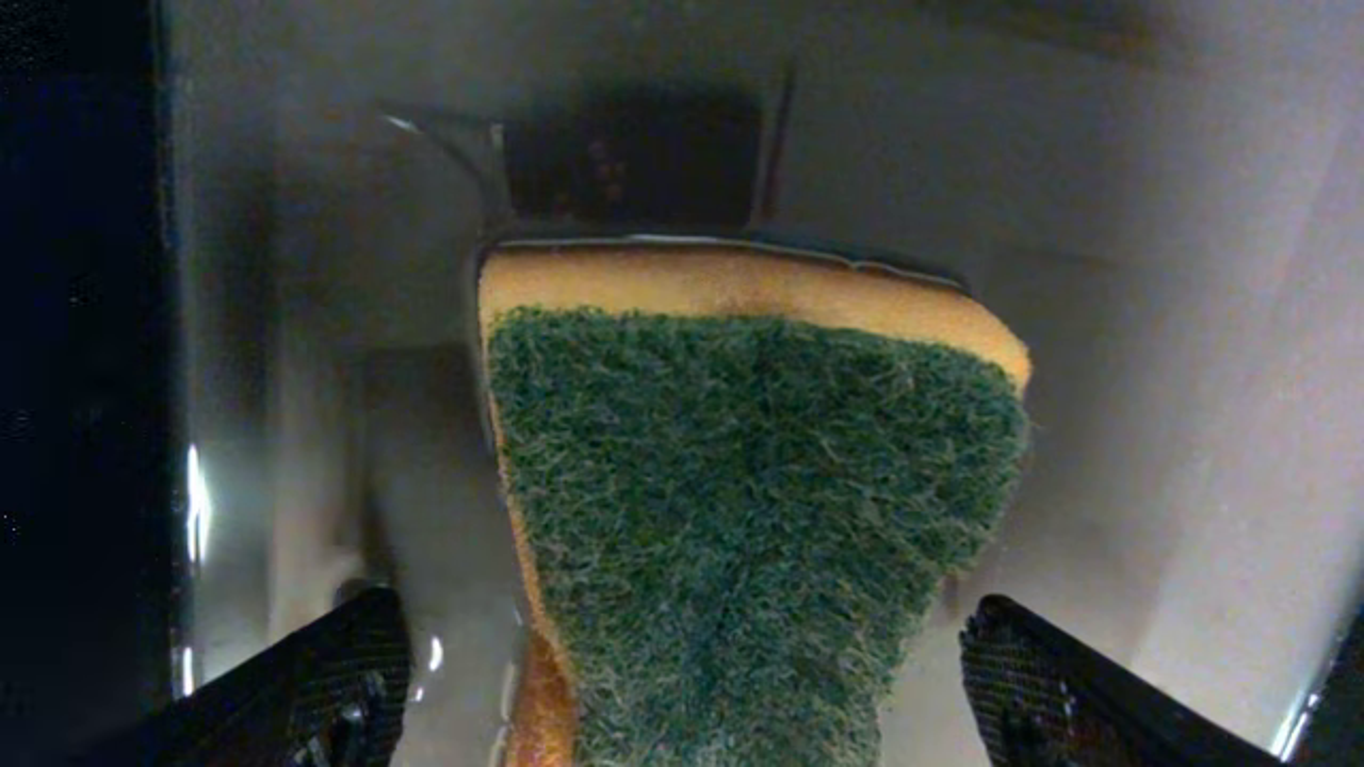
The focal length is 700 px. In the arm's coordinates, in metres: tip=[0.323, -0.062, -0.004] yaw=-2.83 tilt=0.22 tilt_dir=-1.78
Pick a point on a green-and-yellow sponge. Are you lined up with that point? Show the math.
Green-and-yellow sponge: at (747, 535)
Going straight down, the gripper lands at: (679, 628)
Gap right in the image ≈ 0.007 m
Gap up in the image ≈ 0.020 m
Image right, in the arm's axes = (cos(yaw), sin(yaw)) = (cos(-2.83), sin(-2.83)) = (-0.952, -0.307)
Image up, in the arm's axes = (-sin(yaw), cos(yaw)) = (0.307, -0.952)
Move = gap right × image right + gap up × image up = 0.007 × (-0.952, -0.307) + 0.020 × (0.307, -0.952) = (-0.001, -0.021) m
Goal = tip + move = (0.323, -0.062) + (-0.001, -0.021) = (0.322, -0.083) m
Distance to move = √((-0.001)² + (-0.021)²) = 0.021 m
Lined up (within 0.02 m)? 0.021 ≥ 0.02, so no
